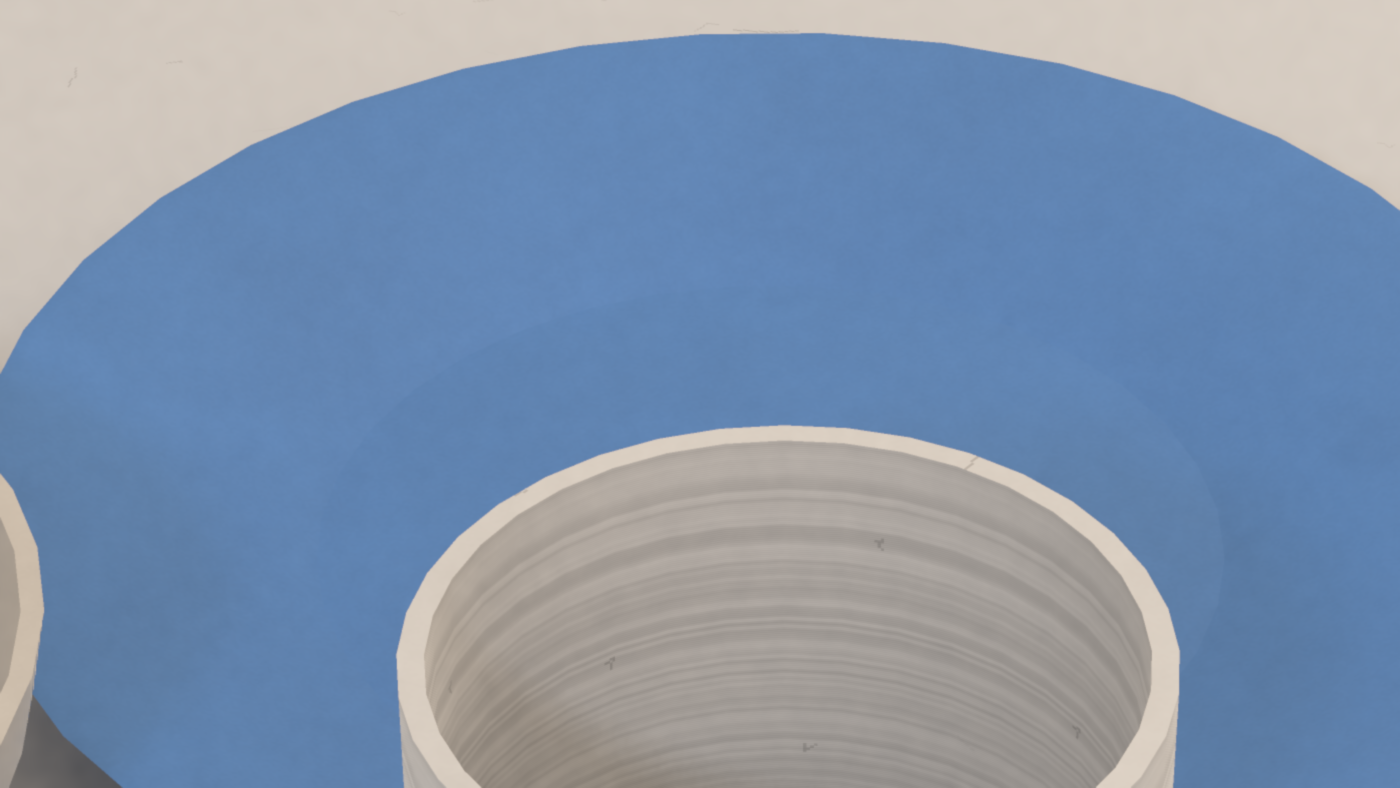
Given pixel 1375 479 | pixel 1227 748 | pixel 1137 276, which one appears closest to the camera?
pixel 1227 748

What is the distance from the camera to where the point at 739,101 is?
0.780m

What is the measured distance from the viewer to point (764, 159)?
77.4cm

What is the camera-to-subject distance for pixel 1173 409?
727 millimetres

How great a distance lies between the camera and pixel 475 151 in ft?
2.525

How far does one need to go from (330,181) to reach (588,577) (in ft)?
0.754

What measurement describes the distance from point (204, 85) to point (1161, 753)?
36.5 centimetres

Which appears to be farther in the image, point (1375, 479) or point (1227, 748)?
point (1375, 479)

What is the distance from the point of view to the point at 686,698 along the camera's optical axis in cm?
55.9

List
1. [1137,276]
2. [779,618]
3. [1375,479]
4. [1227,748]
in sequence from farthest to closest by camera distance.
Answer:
1. [1137,276]
2. [1375,479]
3. [1227,748]
4. [779,618]

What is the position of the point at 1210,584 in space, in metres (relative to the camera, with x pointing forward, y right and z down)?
(0.692, 0.076, 0.028)

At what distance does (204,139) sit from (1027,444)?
0.169 m

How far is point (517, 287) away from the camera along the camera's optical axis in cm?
75.4

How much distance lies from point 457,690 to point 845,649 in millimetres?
54

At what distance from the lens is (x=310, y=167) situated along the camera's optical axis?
760mm

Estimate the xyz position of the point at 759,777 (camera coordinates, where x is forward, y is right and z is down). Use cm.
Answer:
(56.9, 0.7, 4.7)

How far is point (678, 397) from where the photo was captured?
2.404 feet

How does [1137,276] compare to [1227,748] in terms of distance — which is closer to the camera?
[1227,748]

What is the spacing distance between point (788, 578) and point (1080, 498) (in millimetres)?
166

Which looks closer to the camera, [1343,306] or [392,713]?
[392,713]

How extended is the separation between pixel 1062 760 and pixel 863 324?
212 millimetres

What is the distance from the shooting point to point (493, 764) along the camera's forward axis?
0.543m

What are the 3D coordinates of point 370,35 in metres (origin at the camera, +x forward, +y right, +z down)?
(0.833, -0.059, -0.064)
